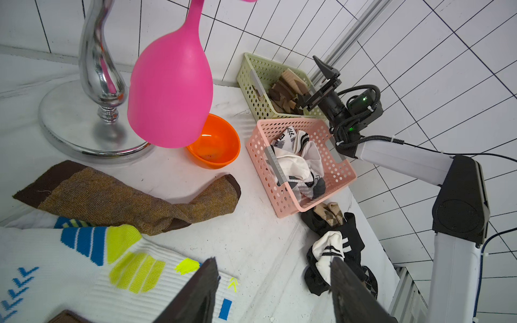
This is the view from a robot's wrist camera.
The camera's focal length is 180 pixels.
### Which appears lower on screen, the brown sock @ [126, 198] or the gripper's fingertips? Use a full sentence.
The gripper's fingertips are lower in the picture.

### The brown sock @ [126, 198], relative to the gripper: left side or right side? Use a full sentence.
To bring the tool in line with the brown sock @ [126, 198], nudge it left.

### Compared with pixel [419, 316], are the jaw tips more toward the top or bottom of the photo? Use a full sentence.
The jaw tips are closer to the top edge than pixel [419, 316].

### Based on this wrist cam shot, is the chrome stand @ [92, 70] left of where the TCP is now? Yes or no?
yes

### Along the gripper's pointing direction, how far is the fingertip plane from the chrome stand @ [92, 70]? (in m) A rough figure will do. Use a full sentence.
Depth-wise, along the approach, the chrome stand @ [92, 70] lies in front of the fingers by 0.19 metres.

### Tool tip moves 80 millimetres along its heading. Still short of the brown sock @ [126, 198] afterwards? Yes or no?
yes

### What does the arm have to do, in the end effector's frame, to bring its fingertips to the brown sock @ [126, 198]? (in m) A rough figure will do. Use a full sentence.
The fingertips will meet the brown sock @ [126, 198] after a gripper-frame move of 0.19 metres to the left, 0.06 metres down and 0.13 metres forward.

